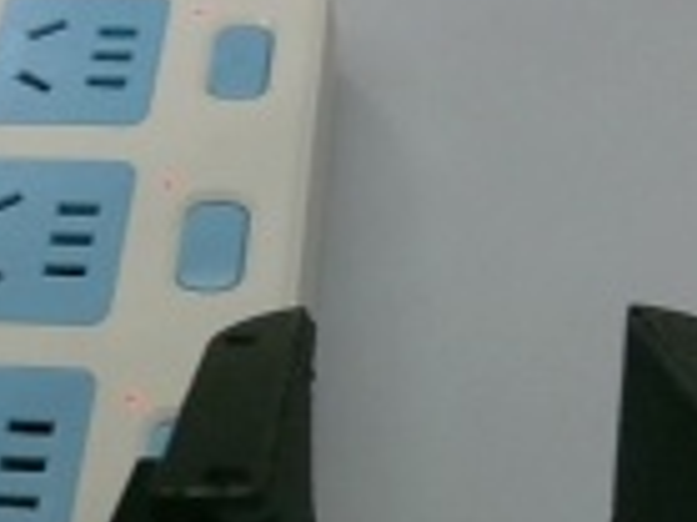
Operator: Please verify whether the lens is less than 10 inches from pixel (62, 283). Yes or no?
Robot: yes
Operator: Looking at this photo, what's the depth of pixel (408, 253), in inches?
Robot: 9
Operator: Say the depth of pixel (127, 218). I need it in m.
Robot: 0.20
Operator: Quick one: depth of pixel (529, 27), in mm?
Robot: 256
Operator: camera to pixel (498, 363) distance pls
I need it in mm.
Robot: 210
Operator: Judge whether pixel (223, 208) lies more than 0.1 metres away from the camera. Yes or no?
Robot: yes
